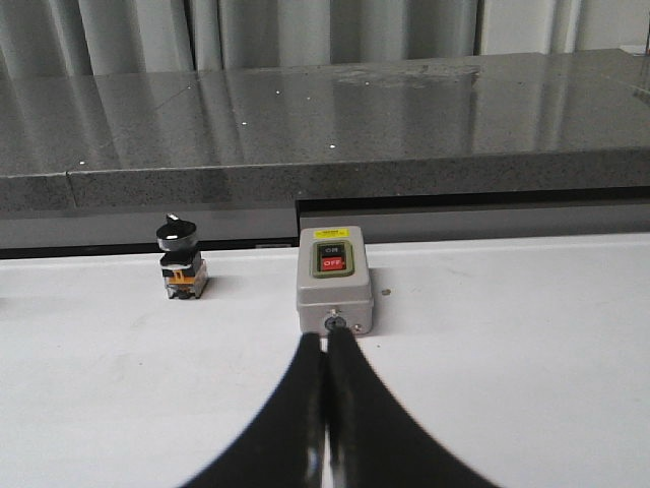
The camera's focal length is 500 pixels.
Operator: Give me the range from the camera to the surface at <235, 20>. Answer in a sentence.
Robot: Looking through the camera, the surface at <235, 20> is about 102.3 cm away.
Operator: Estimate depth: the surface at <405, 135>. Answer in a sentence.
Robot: The surface at <405, 135> lies at roughly 55.4 cm from the camera.
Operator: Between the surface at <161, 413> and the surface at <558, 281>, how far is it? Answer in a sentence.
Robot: As the crow flies, the surface at <558, 281> to the surface at <161, 413> is 34.8 cm.
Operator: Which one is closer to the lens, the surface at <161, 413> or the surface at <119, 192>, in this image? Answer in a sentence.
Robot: Of the surface at <161, 413> and the surface at <119, 192>, the shallower in depth is the surface at <161, 413>.
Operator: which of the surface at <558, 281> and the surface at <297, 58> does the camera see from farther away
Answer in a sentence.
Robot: Comparing how far the surface at <558, 281> and the surface at <297, 58> are from the camera, the farther is the surface at <297, 58>.
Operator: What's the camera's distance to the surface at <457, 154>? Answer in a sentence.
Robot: The estimated depth of the surface at <457, 154> from the camera is 48.7 cm.
